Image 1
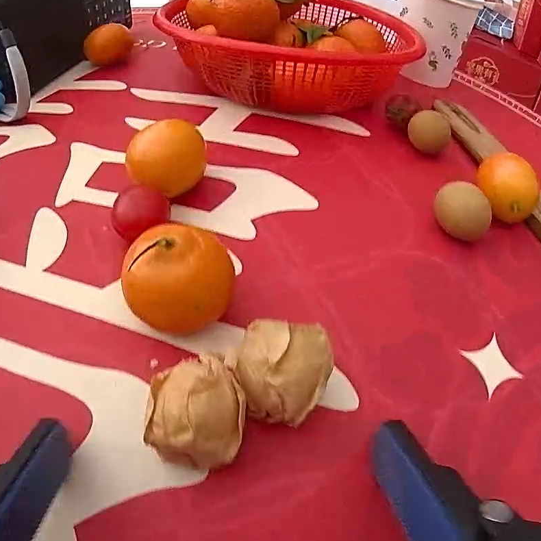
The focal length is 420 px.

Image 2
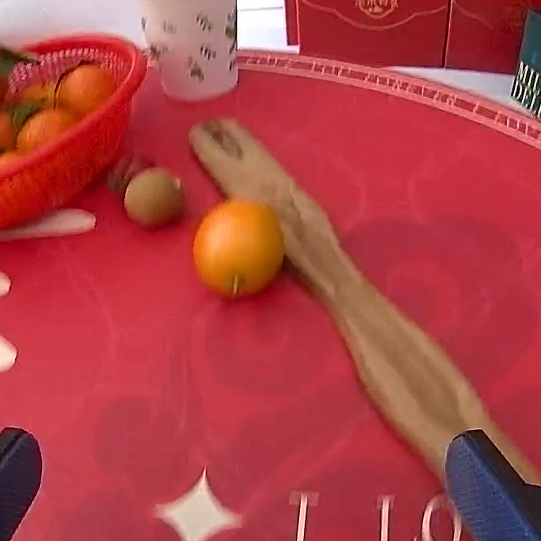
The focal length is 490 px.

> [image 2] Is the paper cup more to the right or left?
left
